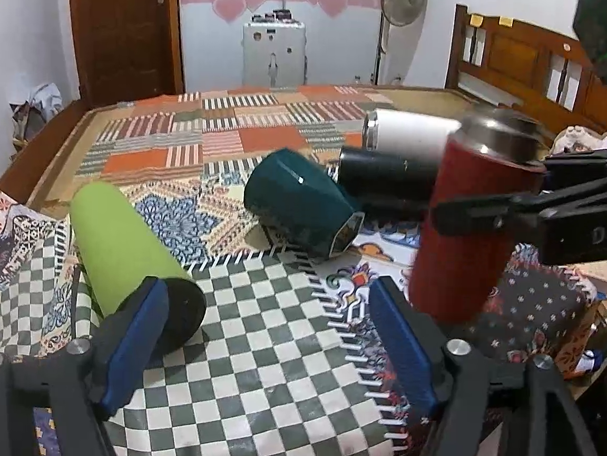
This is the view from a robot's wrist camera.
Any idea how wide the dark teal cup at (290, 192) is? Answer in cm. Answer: Around 6 centimeters, I'd say.
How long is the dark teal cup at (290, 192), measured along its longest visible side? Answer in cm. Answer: Looks like 10 centimeters.
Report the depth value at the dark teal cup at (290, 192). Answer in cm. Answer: Somewhere near 25 centimeters.
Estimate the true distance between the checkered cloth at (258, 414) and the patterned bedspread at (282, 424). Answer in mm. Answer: 15 millimeters
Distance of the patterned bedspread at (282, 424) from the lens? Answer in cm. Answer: That's 15 centimeters.
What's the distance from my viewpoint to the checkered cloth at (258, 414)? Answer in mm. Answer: 156 millimeters or so.
